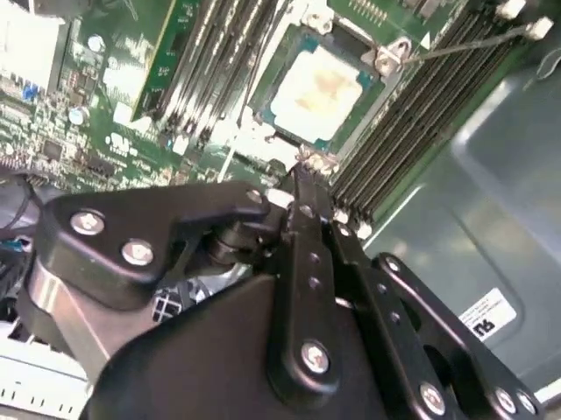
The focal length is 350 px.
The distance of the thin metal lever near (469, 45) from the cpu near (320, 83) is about 3 in.
